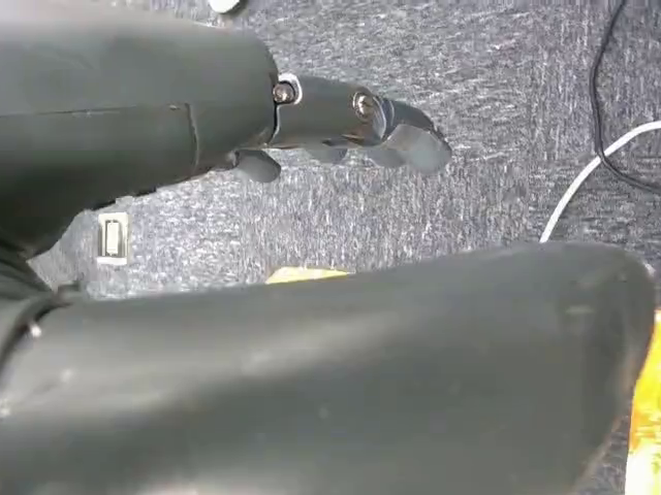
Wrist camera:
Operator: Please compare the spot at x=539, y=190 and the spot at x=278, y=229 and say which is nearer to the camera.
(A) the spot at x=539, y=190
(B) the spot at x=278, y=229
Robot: (A)
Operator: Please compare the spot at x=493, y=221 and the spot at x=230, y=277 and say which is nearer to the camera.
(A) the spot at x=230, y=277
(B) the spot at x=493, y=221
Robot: (B)
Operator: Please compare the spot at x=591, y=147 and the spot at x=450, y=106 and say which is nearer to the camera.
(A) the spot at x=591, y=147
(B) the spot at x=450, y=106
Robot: (A)
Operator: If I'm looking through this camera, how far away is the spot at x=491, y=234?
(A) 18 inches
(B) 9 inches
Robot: (A)
